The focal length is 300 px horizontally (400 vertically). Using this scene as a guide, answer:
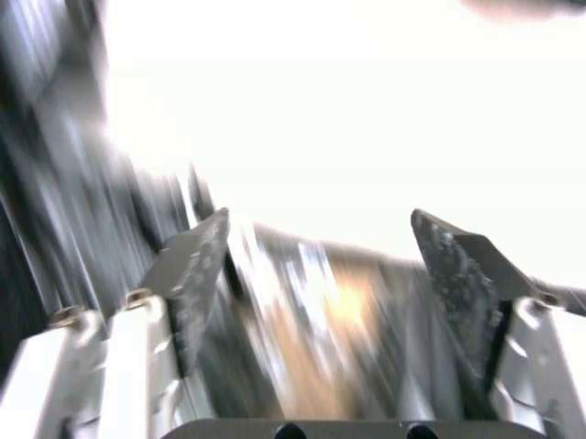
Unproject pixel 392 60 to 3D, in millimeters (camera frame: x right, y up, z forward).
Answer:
(125, 154, 380)

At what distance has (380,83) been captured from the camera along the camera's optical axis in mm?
379

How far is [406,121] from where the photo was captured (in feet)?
1.212

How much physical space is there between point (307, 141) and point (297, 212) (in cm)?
7.0

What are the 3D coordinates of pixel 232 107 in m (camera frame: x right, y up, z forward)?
(-0.083, 0.114, 0.400)

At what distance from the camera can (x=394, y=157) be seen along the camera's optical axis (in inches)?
14.44

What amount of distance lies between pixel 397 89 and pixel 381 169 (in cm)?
8.1

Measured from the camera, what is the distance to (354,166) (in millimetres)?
374

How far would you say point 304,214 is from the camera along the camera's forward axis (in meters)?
0.378

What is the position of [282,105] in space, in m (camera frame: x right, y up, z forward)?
(-0.016, 0.113, 0.392)

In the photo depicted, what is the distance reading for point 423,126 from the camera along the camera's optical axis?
1.200 ft

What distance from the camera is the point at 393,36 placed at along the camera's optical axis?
0.382 m

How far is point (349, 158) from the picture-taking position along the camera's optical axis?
0.375 m

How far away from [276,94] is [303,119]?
4.4cm

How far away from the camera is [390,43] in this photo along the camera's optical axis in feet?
1.252
